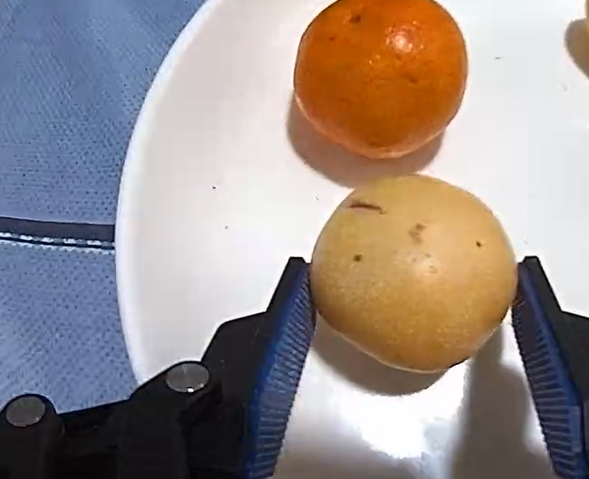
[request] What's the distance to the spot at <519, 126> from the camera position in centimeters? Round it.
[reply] roughly 16 cm
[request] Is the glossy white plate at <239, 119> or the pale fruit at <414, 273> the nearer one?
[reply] the pale fruit
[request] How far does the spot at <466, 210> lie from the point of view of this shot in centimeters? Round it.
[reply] roughly 11 cm
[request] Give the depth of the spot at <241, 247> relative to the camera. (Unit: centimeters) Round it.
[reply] roughly 15 cm
